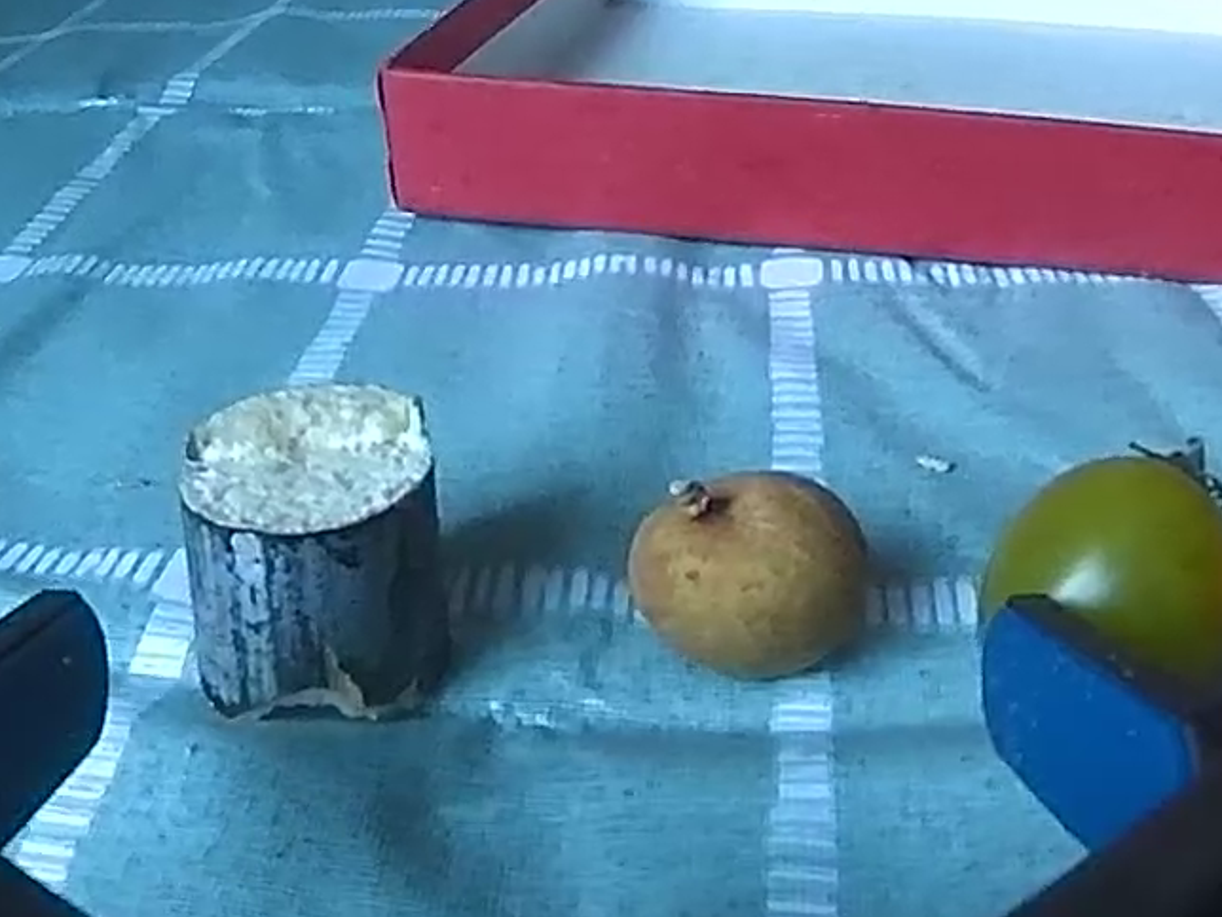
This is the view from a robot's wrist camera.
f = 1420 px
In this picture, how far from the camera is the dark sugarcane stub seen at x=312, y=557 in inches? No need to be exact. Format: JSON
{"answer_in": 7}
Which is nearer in depth, the empty red tray seen at x=1063, y=196 or the green tomato seen at x=1114, y=576? Format: JSON
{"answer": "green tomato"}
Confirm or deny: the small brown fruit seen at x=750, y=576 is wider than 0.5 inches. Format: JSON
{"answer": true}
Please determine how far apart the dark sugarcane stub seen at x=312, y=557 and the empty red tray seen at x=1063, y=196 are. (Unit: inches) No need to be exact. Format: JSON
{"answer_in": 7}
Could you work out the distance between the green tomato seen at x=1114, y=576 and the small brown fruit seen at x=750, y=576 in inches? No need to be exact. Format: JSON
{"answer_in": 2}
